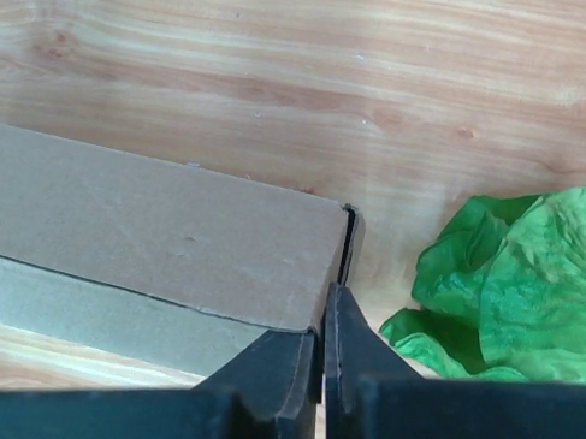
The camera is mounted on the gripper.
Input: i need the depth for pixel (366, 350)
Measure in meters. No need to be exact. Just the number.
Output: 0.09
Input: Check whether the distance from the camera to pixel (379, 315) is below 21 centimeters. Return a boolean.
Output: false
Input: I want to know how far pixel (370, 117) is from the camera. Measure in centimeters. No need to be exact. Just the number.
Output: 33
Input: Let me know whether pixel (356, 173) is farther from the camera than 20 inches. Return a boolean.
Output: false
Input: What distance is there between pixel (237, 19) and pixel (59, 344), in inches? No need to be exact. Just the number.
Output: 10
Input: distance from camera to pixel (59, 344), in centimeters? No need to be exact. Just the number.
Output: 37
